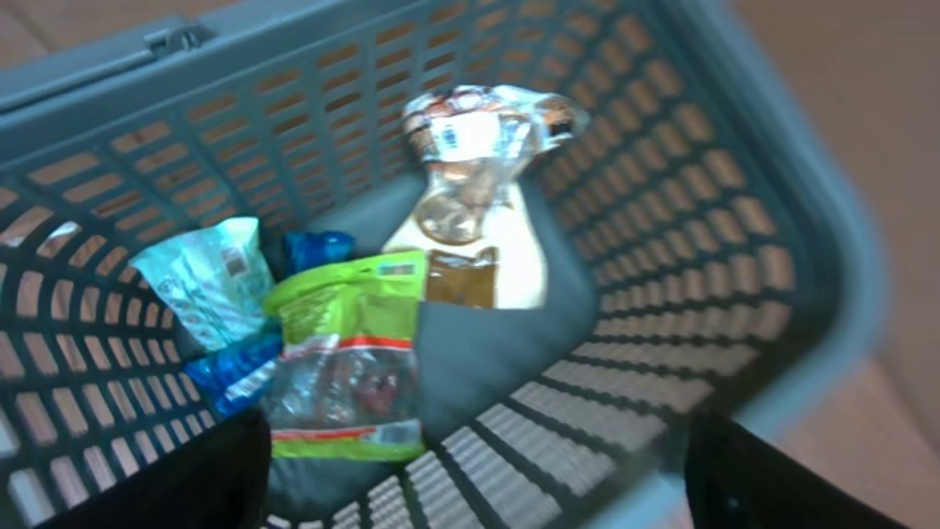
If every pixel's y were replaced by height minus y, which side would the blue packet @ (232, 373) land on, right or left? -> left
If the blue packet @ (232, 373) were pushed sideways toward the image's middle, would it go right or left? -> right
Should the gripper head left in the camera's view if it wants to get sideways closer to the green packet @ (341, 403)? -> yes
